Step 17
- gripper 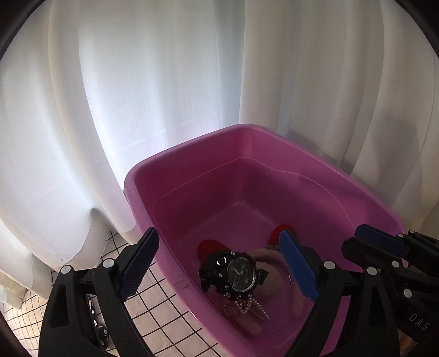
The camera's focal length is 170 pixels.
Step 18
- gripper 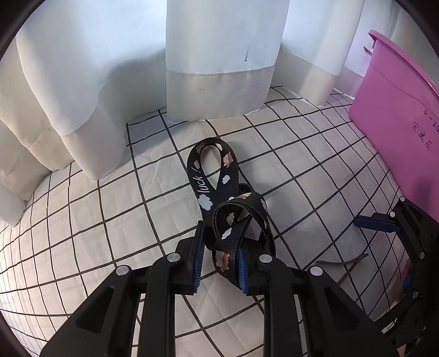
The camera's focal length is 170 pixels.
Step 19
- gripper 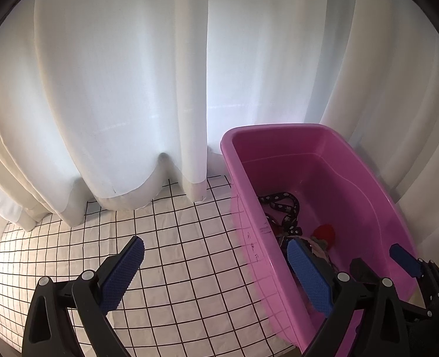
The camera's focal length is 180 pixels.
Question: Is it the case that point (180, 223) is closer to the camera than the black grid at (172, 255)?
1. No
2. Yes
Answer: 1. No

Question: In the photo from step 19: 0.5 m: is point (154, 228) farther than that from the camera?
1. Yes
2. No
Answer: 2. No

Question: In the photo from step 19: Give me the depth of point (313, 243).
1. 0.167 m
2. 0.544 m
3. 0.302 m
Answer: 3. 0.302 m

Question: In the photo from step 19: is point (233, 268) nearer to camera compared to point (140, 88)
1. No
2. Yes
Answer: 1. No

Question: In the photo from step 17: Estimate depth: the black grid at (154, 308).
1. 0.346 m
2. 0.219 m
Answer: 2. 0.219 m

